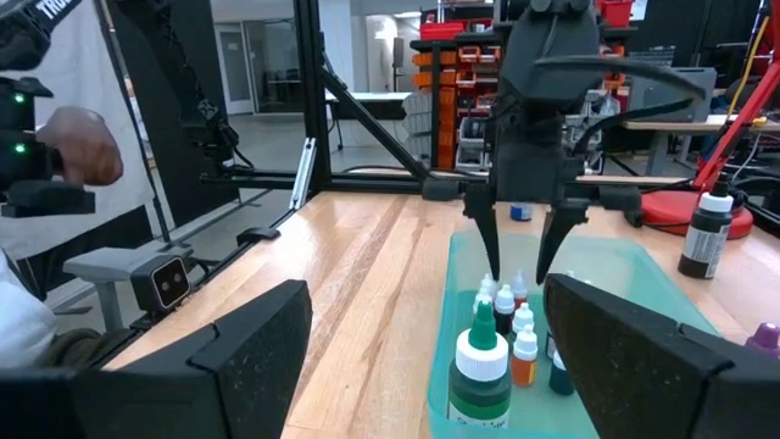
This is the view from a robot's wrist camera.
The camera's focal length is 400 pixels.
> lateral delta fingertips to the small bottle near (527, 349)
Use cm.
Estimate: 9.1 centimeters to the right.
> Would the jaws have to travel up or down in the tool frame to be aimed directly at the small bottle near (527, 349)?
It's down in the gripper's frame.
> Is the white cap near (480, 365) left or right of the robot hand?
right
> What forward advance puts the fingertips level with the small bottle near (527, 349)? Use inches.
About 5.7 inches.
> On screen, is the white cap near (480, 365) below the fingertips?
Yes.
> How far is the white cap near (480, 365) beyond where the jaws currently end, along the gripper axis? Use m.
0.077 meters along the approach axis.
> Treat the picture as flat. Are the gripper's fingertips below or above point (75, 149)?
In the picture, the gripper's fingertips are below point (75, 149).
